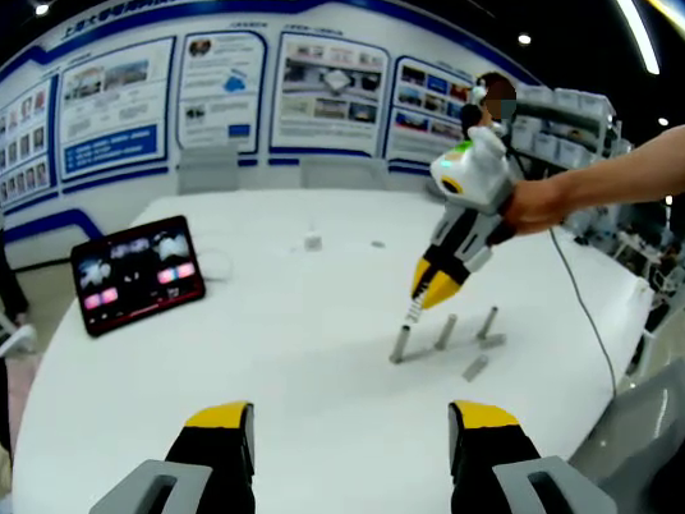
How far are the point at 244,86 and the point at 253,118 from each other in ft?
0.927

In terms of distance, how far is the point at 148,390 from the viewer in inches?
9.04

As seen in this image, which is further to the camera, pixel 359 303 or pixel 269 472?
pixel 359 303

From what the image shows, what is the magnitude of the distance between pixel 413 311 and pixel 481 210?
13.7cm

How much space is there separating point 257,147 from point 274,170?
24.3 centimetres

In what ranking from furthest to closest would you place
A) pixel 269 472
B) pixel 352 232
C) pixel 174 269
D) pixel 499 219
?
pixel 352 232 > pixel 174 269 > pixel 499 219 > pixel 269 472

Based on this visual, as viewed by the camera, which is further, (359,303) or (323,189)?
(323,189)

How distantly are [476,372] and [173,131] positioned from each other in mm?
2298

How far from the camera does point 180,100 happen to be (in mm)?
1544

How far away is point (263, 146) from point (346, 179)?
3.723ft

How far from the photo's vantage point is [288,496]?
0.163m

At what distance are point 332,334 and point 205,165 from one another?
1.789 metres

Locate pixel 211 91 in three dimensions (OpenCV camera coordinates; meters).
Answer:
(-0.985, -1.274, 1.606)

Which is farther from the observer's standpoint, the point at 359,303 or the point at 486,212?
the point at 359,303

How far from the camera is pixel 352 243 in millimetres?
654

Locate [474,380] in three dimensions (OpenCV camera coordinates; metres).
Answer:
(0.177, 0.162, 0.304)

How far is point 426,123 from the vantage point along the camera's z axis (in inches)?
91.09

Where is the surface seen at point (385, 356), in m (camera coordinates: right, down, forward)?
(0.056, 0.130, 0.338)

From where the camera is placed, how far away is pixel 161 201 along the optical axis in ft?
2.890

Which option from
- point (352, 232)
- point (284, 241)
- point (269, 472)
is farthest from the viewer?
point (352, 232)

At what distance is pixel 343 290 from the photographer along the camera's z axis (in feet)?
1.534

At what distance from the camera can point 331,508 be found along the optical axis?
0.157 metres

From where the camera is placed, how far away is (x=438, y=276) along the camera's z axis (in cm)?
28.0
